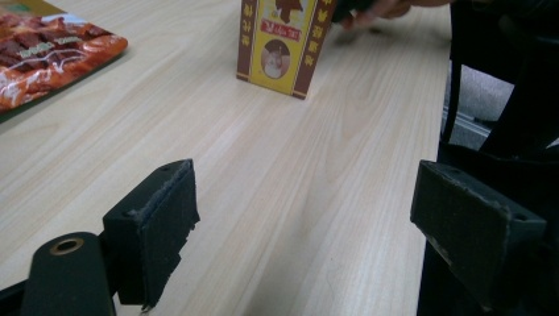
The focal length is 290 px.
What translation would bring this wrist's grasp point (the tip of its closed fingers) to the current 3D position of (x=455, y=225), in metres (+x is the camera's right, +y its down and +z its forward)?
(0.038, 0.011, -0.037)

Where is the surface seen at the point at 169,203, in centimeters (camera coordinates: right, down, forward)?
(-2.9, 1.2, 7.5)

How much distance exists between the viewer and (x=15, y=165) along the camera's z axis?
15.9 cm

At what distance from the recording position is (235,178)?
0.178 meters

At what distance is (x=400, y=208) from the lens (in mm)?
185

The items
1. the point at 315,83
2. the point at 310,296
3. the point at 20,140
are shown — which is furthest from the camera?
the point at 315,83

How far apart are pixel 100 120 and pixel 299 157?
13.3 centimetres

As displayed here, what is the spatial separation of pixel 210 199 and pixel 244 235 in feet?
0.096

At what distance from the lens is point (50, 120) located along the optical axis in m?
0.180

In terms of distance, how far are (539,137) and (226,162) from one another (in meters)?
0.408

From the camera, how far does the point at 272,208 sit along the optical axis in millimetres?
170

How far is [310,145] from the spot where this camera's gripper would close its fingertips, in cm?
9.3

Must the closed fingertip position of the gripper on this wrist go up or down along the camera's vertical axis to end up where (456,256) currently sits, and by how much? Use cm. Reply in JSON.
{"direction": "down", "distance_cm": 1.9}

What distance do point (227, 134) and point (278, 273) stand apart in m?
0.097

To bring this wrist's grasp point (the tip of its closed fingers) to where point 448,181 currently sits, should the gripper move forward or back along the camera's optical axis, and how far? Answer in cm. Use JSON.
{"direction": "back", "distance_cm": 3.4}

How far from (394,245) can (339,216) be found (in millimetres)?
36

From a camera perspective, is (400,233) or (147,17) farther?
(147,17)

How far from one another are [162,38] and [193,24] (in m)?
0.037

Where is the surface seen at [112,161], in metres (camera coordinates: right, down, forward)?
(-0.100, 0.002, 0.170)

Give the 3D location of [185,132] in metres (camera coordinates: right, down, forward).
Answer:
(-0.063, -0.017, 0.192)

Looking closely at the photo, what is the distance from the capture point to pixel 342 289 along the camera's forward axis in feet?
0.490

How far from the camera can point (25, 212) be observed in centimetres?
14.5

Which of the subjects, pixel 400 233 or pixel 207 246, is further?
pixel 400 233

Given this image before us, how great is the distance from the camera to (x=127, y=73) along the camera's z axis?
0.709ft

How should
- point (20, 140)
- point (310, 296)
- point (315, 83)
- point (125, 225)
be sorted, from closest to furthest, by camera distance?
1. point (125, 225)
2. point (310, 296)
3. point (20, 140)
4. point (315, 83)

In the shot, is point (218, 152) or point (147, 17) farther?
point (147, 17)

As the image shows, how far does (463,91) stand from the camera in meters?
1.423
